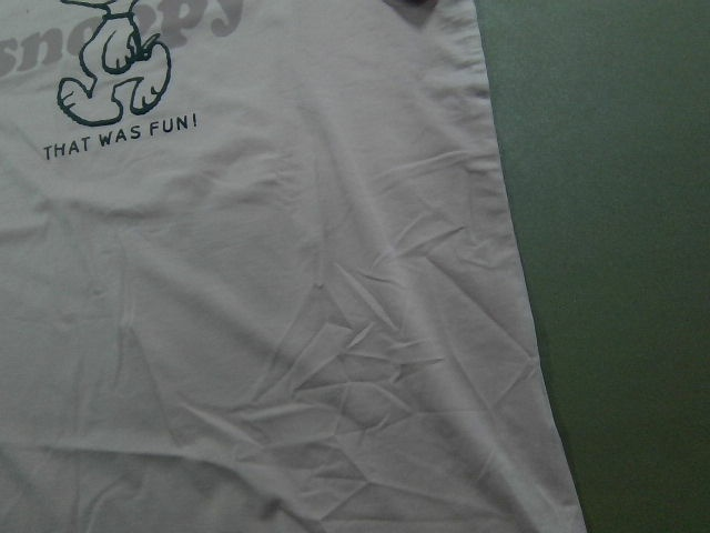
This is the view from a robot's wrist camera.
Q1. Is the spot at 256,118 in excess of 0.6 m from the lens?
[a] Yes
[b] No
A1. [b]

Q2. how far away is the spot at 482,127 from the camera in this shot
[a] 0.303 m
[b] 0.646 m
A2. [a]

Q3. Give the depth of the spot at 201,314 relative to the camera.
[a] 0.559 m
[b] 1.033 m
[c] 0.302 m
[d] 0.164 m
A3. [c]

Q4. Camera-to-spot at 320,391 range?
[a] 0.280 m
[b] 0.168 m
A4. [a]

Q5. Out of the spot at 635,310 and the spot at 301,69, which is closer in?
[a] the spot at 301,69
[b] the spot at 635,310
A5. [b]

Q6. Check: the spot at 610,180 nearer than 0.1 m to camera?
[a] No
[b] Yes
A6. [a]

